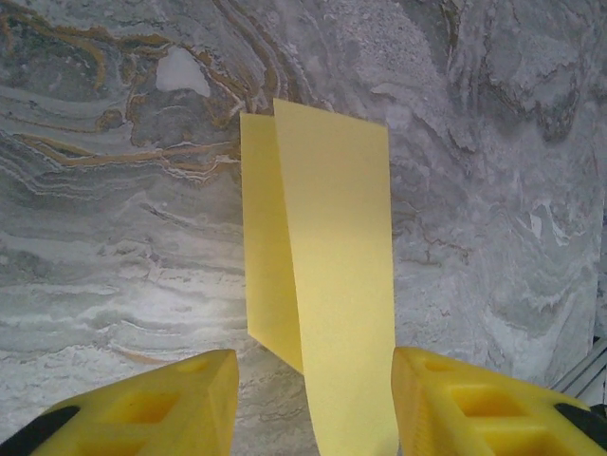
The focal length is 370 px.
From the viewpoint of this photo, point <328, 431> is 0.156 metres away.
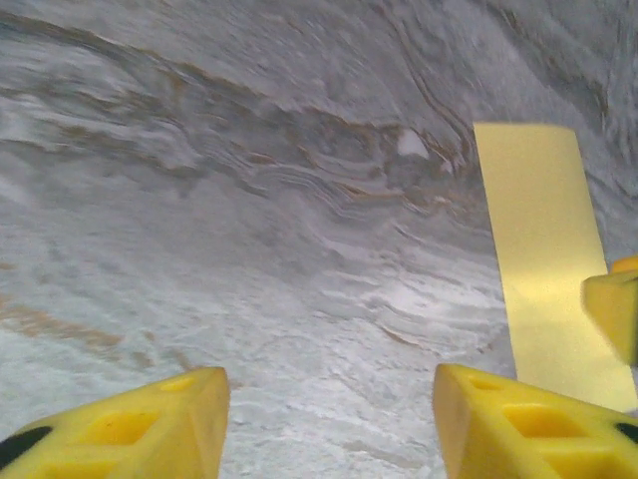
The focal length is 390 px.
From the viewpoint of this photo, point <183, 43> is 0.194 metres away.
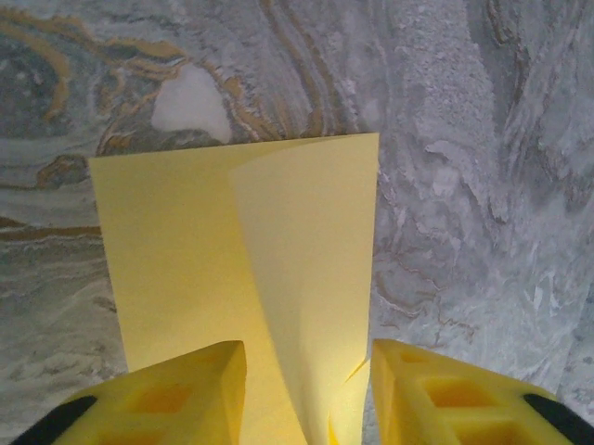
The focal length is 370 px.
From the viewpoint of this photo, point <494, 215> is 0.230 metres away.
